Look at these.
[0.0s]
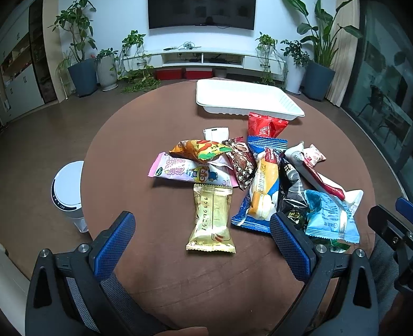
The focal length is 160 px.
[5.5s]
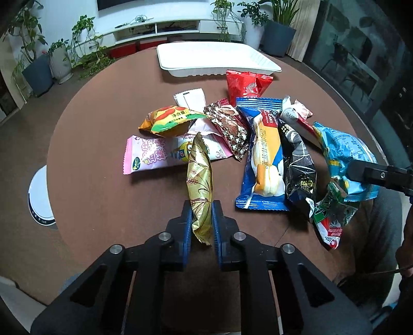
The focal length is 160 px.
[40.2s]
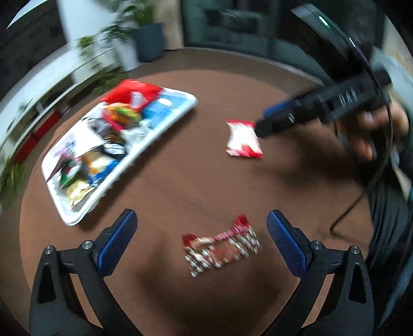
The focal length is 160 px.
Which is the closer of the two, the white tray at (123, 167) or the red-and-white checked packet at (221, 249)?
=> The red-and-white checked packet
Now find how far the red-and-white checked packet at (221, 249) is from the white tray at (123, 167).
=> 15.3 centimetres
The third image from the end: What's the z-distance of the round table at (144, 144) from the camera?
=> 30.0 centimetres
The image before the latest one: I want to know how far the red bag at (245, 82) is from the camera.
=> 21.2 centimetres
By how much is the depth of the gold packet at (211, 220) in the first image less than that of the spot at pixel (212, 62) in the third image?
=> 154.9 centimetres
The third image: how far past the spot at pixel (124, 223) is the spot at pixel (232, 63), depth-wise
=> 163.9 centimetres
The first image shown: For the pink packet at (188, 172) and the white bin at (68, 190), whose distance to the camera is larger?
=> The white bin
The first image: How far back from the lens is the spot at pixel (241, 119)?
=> 37.8 centimetres
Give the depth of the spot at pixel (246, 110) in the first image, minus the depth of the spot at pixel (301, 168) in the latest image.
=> 16.0 centimetres
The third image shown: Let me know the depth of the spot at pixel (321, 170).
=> 20.2 centimetres
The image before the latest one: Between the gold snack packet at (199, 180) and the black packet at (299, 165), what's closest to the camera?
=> The gold snack packet
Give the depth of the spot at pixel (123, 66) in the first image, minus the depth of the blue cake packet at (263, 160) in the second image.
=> 145.5 centimetres
